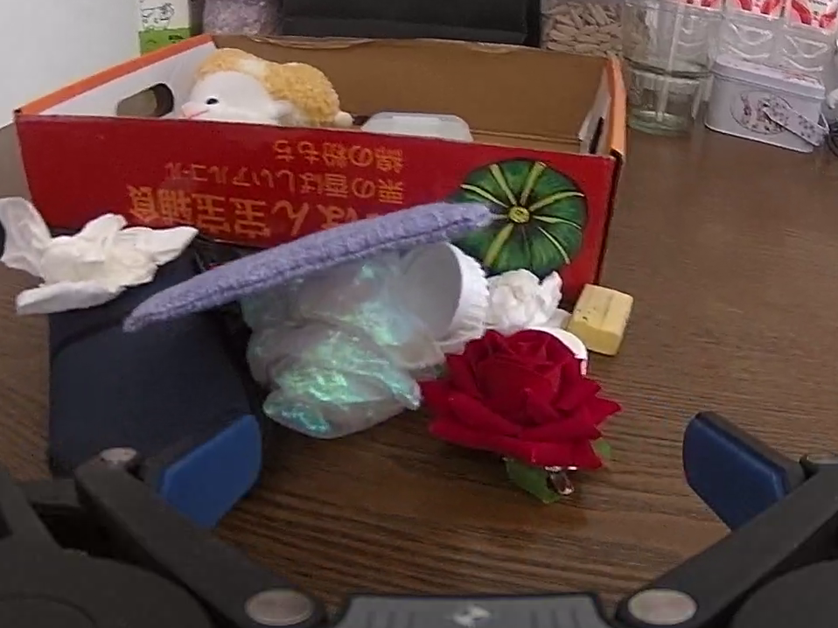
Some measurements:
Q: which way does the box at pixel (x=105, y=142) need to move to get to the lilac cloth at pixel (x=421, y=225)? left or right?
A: Right
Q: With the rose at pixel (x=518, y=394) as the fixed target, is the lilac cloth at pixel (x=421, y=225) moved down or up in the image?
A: Down
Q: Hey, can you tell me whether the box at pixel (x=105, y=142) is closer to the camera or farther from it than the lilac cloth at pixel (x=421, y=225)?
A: Farther
